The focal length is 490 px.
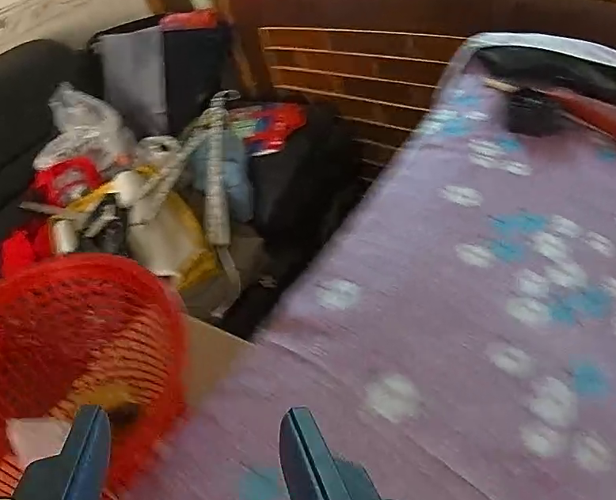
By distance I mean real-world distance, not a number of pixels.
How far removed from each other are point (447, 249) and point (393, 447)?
14.9cm

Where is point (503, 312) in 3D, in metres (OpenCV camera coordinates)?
(0.120, 0.035, 0.277)

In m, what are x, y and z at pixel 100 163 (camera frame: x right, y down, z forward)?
(-0.423, -0.188, 0.938)

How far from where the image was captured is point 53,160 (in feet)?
3.028

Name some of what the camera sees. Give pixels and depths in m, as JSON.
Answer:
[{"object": "red plastic basket", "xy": [12, 348], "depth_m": 0.323}, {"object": "purple flowered tablecloth", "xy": [479, 348], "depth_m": 0.260}]

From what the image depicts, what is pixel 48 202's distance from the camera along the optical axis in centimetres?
93.7

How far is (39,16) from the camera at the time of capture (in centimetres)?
114.9

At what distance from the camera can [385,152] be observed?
3.475ft

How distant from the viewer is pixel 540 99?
1.430 feet

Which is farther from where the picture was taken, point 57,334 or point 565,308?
point 57,334

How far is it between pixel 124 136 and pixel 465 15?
0.731 meters

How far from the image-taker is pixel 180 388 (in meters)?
0.243

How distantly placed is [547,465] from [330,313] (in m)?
0.156

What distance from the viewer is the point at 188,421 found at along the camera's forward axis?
25.0 cm

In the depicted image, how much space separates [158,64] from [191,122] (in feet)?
0.586

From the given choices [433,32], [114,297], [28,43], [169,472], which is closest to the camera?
[169,472]

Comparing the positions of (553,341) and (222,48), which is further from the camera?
(222,48)

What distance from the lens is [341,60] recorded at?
98.4 centimetres
